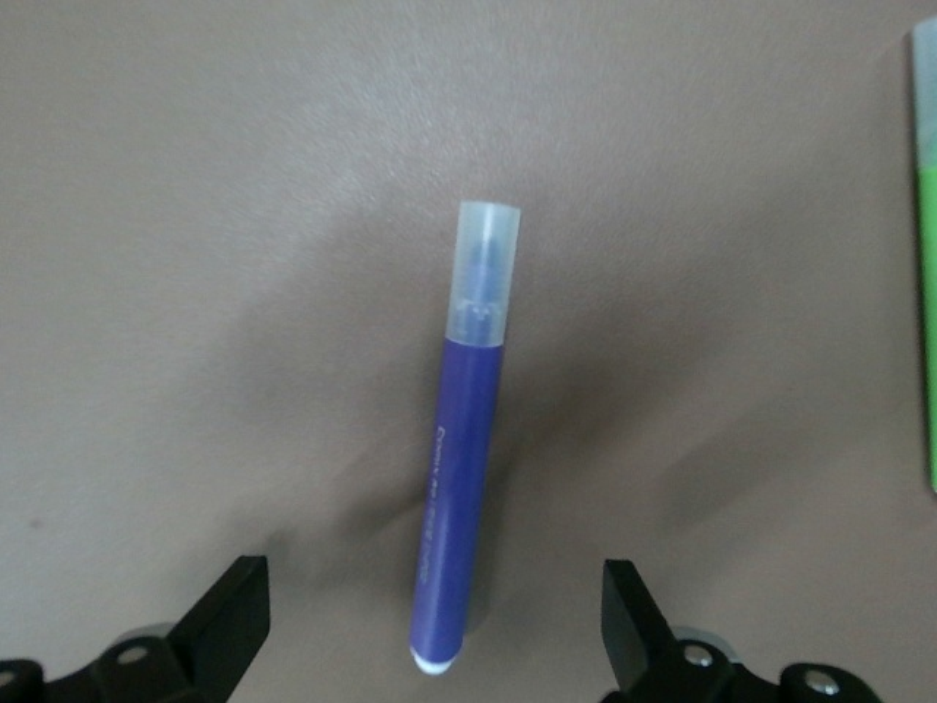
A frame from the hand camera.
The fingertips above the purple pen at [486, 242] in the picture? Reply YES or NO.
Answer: NO
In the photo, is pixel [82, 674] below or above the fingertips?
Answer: below
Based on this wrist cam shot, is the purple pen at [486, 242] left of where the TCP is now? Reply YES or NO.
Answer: NO
